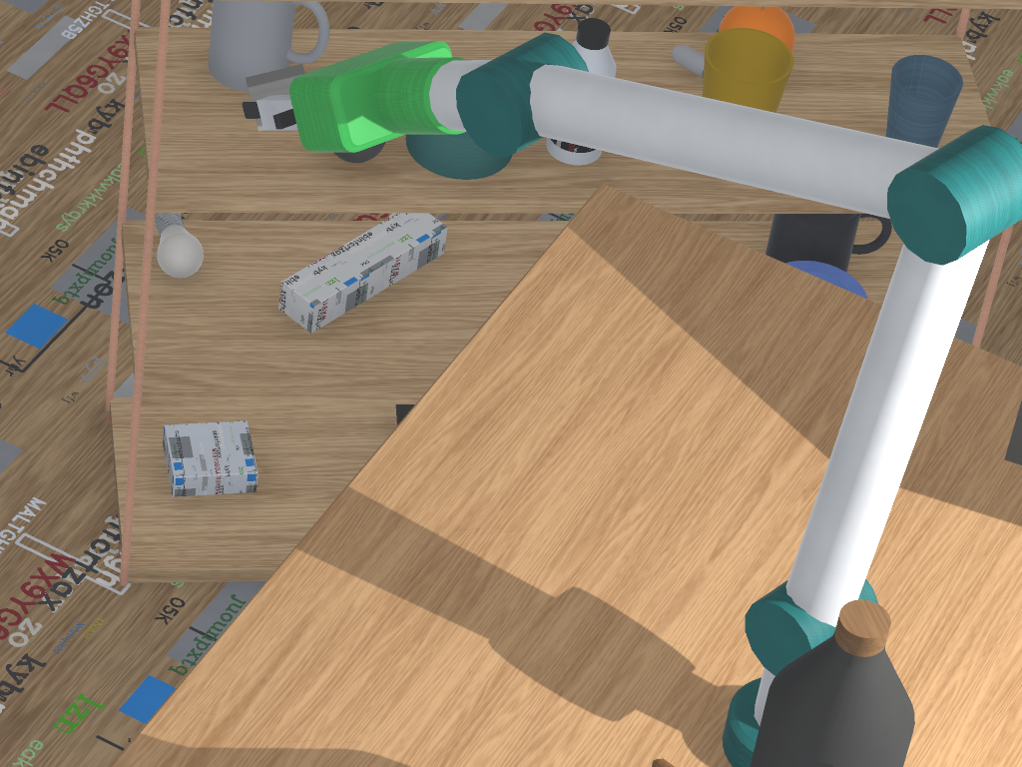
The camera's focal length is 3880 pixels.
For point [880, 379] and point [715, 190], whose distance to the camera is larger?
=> point [715, 190]
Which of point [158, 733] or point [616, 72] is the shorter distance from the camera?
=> point [158, 733]
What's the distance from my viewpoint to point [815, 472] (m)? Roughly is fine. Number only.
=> 2.8
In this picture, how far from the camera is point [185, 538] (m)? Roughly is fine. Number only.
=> 3.9
